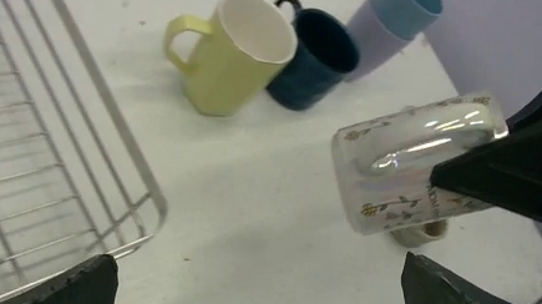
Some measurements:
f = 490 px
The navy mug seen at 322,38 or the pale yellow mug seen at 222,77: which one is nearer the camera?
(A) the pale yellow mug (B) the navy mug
(A)
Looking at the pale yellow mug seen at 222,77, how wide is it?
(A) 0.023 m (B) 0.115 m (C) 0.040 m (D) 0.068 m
(B)
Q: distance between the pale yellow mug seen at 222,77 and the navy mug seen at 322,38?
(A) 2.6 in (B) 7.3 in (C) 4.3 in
(B)
